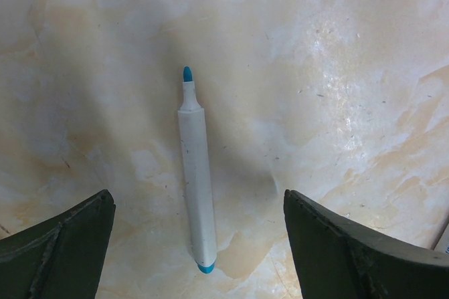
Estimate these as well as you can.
Q1. Determine whether the gripper is lined up with the blue-tipped pen at <187, 73> to a tolerance of 1 in. True or false?
A1. False.

